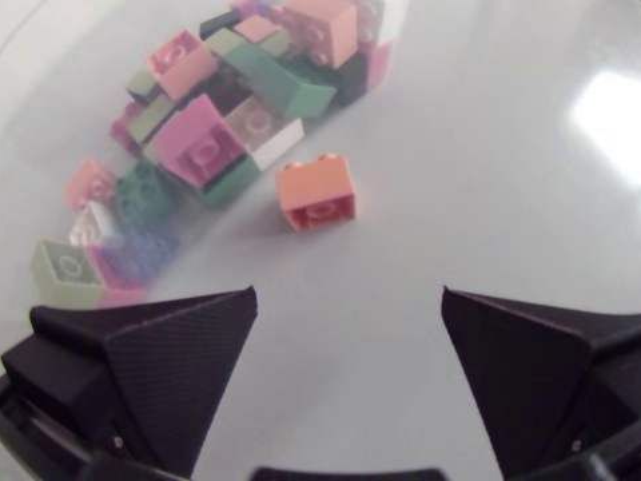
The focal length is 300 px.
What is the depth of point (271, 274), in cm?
14.6
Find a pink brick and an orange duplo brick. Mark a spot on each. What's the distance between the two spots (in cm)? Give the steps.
Pink brick: at (198, 144), depth ≈ 11.6 cm
Orange duplo brick: at (314, 185), depth ≈ 12.6 cm
Difference across the image ≈ 5.3 cm
Depth difference = 12.6 − 11.6 = 1.0 cm
Distance = √(difference across the image² + depth difference²) = √(5.3² + 1.0²) = 5.4 cm
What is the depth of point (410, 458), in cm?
11.3
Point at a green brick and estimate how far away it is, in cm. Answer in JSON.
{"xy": [225, 187], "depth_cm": 14.8}
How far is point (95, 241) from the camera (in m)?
0.116
